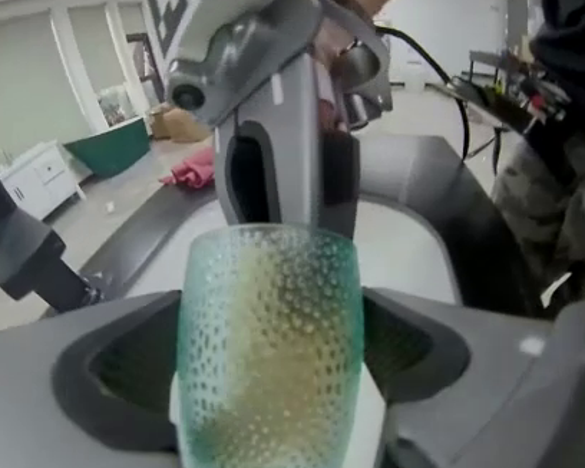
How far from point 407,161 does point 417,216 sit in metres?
0.11

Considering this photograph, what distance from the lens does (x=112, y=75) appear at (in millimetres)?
2105

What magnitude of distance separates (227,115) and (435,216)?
0.23 metres

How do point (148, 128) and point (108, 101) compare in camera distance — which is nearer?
point (108, 101)

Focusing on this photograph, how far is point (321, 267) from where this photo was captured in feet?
0.30

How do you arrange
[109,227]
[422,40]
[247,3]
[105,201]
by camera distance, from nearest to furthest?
[247,3] → [109,227] → [105,201] → [422,40]

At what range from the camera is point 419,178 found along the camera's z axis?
262 mm

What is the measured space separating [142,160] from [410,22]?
5.16 metres

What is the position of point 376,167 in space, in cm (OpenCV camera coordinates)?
(12.2, -9.2, 29.3)

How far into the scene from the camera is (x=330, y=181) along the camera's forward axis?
0.10 meters

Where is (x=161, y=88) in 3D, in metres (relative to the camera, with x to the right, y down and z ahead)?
(-2.647, -2.873, 3.218)

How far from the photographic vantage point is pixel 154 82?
3017 mm

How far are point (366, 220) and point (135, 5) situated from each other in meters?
5.09

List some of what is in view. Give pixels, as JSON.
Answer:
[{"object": "cup", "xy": [270, 382]}]

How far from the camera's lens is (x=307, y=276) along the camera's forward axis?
0.09 metres

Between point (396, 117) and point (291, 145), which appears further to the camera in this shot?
point (396, 117)

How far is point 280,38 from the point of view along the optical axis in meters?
0.07

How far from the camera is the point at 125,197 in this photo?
1.81 m
